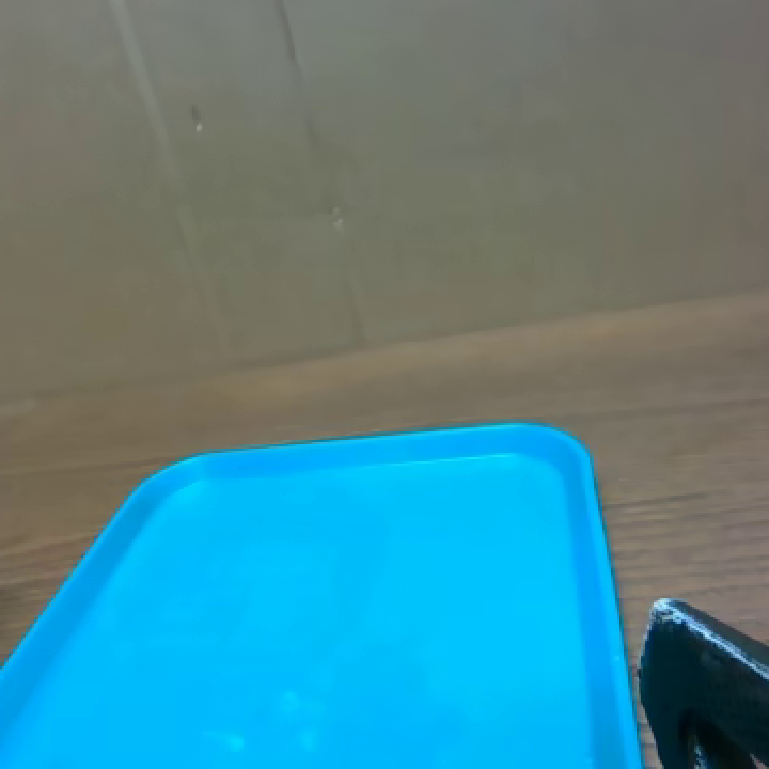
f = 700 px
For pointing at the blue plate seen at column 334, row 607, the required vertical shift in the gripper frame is down.
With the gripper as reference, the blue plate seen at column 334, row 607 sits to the right.
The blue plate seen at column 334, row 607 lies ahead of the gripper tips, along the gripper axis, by 203 millimetres.
